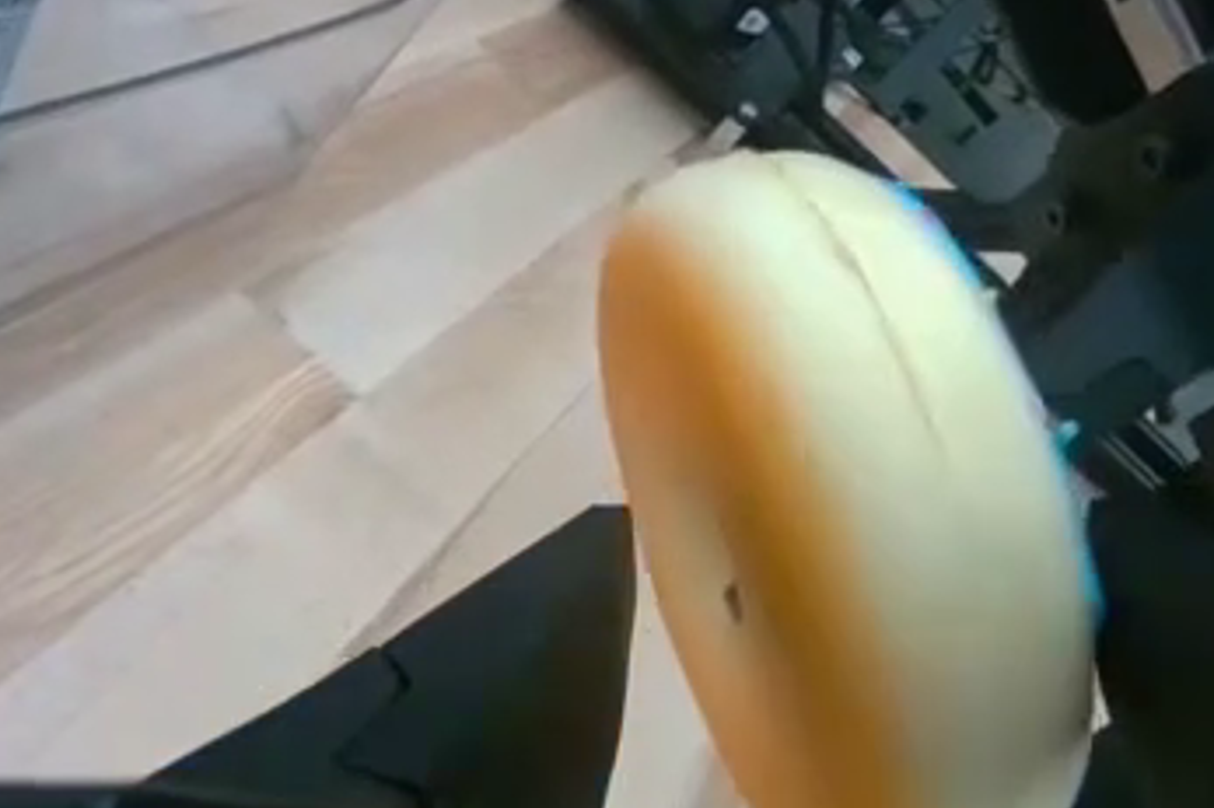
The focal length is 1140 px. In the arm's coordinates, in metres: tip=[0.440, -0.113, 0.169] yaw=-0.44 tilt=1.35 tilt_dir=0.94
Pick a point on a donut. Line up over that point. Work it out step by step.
Donut: at (844, 473)
Spot straight below the gripper: below the image
Gap right in the image ≈ -0.018 m
Gap up in the image ≈ -0.014 m (measured in the arm's xy plane; from this camera angle, the point appears above the landing spot)
Image right, in the arm's axes = (cos(yaw), sin(yaw)) = (cos(-0.44), sin(-0.44)) = (0.905, -0.426)
Image up, in the arm's axes = (-sin(yaw), cos(yaw)) = (0.426, 0.905)
Move = gap right × image right + gap up × image up = -0.018 × (0.905, -0.426) + (-0.014) × (0.426, 0.905) = (-0.022, -0.005) m
Goal = tip + move = (0.440, -0.113) + (-0.022, -0.005) = (0.418, -0.118) m
Distance to move = √((-0.022)² + (-0.005)²) = 0.023 m
Lined up before moving (within 0.02 m)? 0.023 ≥ 0.02, so no
